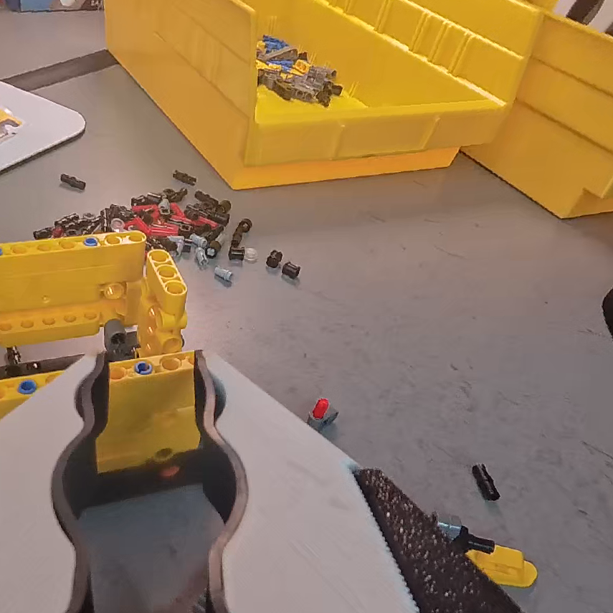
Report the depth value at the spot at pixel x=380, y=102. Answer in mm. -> 559 mm.
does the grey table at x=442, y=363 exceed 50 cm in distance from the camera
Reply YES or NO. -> NO.
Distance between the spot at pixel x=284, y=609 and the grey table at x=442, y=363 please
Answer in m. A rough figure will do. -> 0.26 m.
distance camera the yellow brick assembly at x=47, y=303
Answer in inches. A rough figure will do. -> 8 in.
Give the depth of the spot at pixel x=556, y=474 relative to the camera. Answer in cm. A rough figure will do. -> 27 cm.
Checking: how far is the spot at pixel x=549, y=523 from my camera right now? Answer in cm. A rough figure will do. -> 25 cm.
